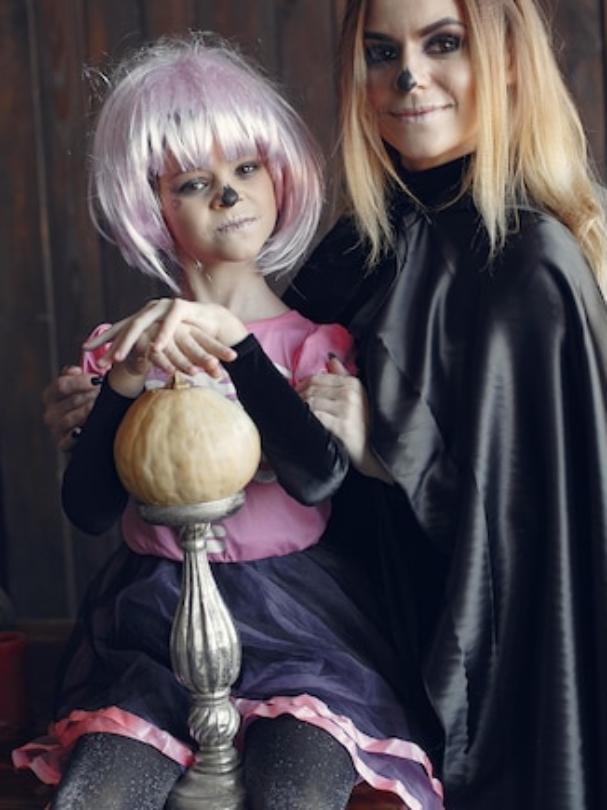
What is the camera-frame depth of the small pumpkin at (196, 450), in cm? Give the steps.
Opposite edges: (114, 445), (261, 445)
True size across the line of sight ≈ 15.3 cm
Size in pixels = 261 − 114 = 147 px
Focal length ≈ 1400 px
Depth = focal length × true size / size in pixels = 1400 × 15.3 / 147 = 145.7 cm
